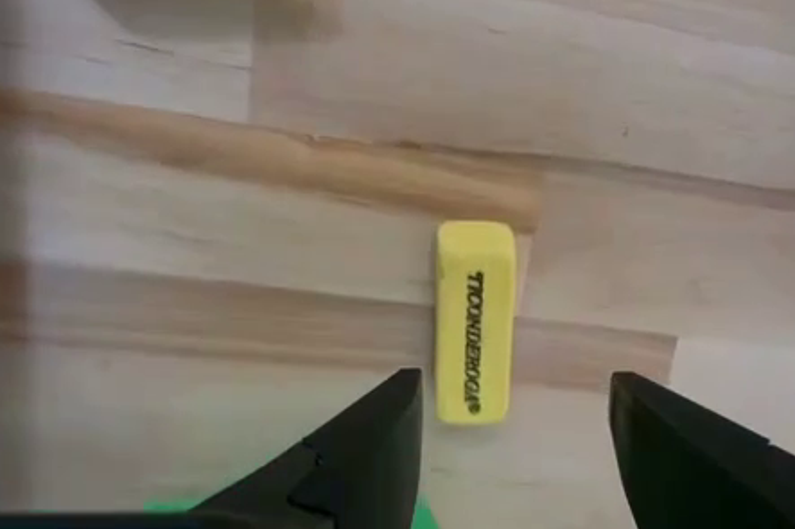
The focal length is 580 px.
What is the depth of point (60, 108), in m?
0.153
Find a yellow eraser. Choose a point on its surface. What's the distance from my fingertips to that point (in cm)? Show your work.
Where the fingertips would meet: pixel (518, 393), depth ~ 11.0 cm
Yellow eraser: pixel (472, 242), depth ~ 16.4 cm
Ahead = object depth - fingertip depth = 16.4 - 11.0 = 5.4 cm
Right of the fingertips ~ -0.8 cm
Down from the fingertips ~ -3.3 cm
Distance = sqrt(ahead**2 + right**2 + down**2) = sqrt(5.4**2 + (-0.8)**2 + (-3.3)**2) = 6.4 cm
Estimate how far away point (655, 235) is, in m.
0.180
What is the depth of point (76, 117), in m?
0.154
